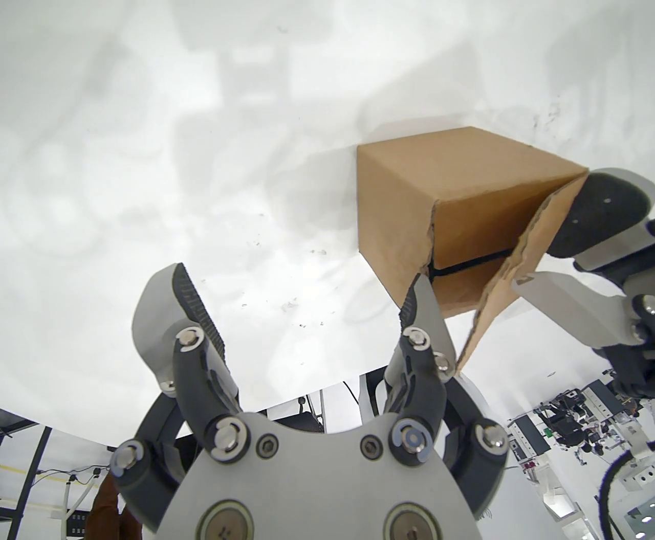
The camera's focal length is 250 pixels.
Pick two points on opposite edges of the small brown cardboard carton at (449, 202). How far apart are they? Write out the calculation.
Real span ≈ 11.3 cm
Edge pixels: (391, 297), (492, 133)
Apparent span = √((492 - 391)² + (297 - 133)²) = 193 px
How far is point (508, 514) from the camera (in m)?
0.299
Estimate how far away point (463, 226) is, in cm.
10.3
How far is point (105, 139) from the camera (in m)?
0.116
